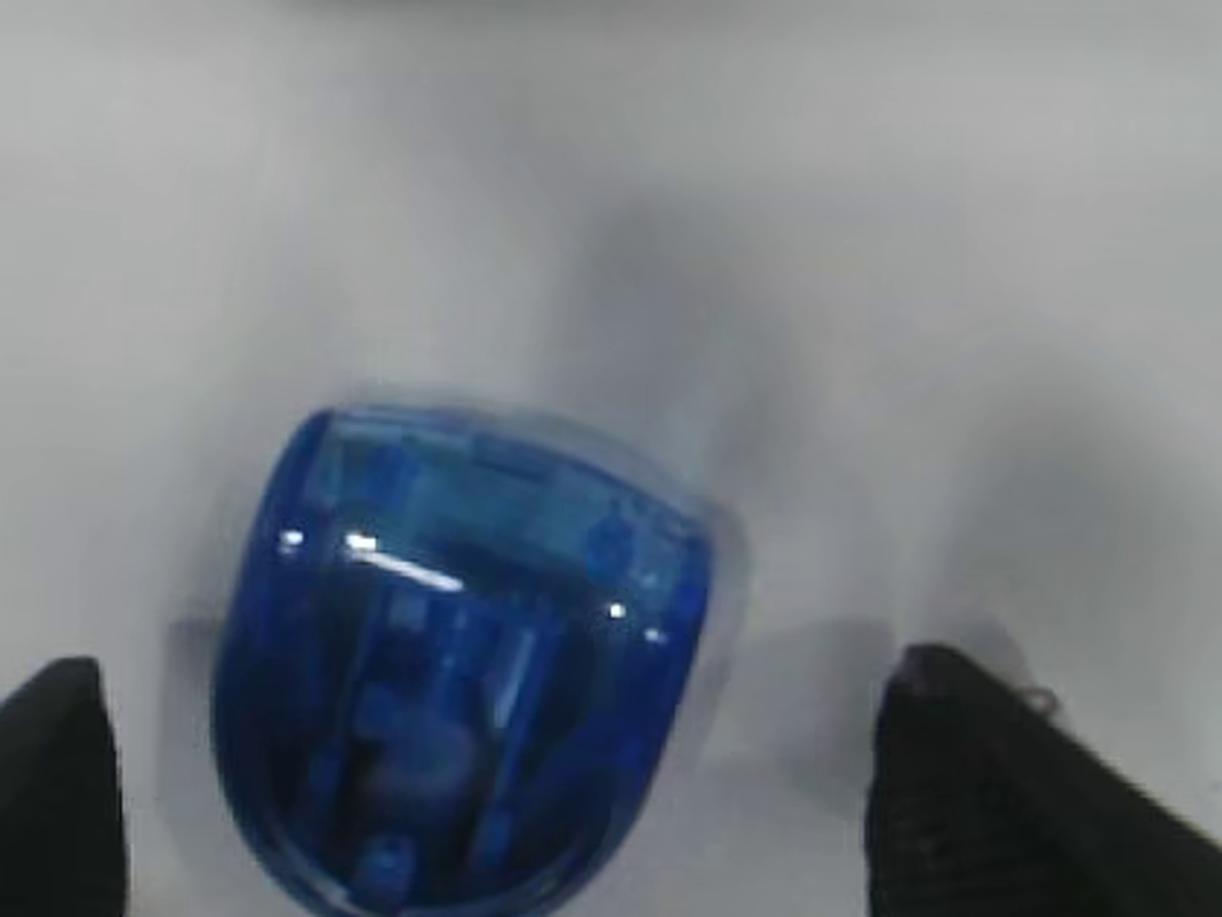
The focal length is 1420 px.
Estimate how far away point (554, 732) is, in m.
0.11
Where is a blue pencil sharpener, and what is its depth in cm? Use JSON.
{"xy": [466, 630], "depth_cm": 11.1}
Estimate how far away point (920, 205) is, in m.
0.12
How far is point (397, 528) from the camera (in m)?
0.11
